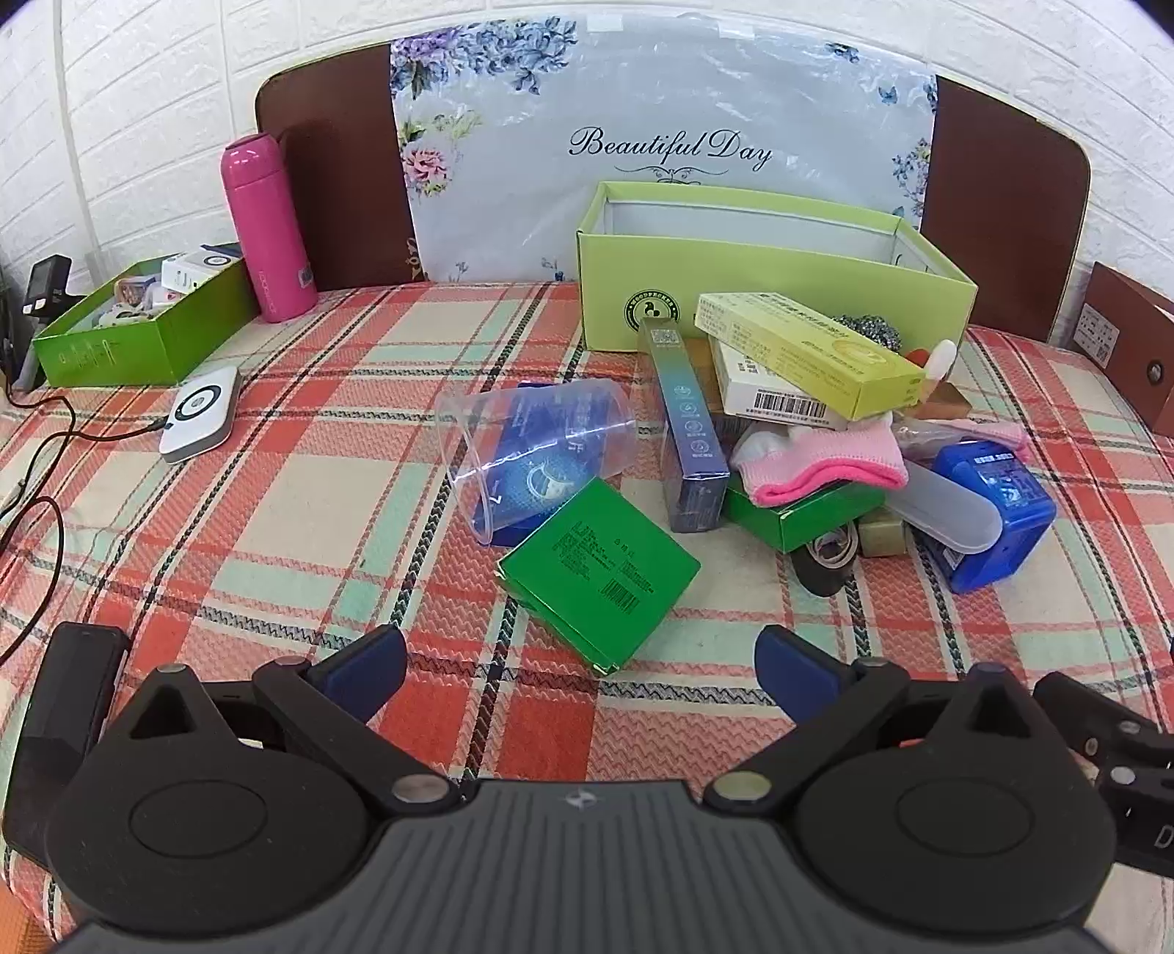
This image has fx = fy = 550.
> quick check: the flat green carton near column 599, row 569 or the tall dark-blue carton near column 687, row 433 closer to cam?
the flat green carton
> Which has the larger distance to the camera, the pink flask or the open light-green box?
the pink flask
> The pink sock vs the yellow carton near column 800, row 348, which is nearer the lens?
the pink sock
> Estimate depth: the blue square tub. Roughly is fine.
181 mm
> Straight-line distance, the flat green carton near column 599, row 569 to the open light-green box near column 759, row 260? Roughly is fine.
220 mm
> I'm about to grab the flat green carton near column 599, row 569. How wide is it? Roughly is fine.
60 mm
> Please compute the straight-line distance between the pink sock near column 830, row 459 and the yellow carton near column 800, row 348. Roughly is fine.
65 mm
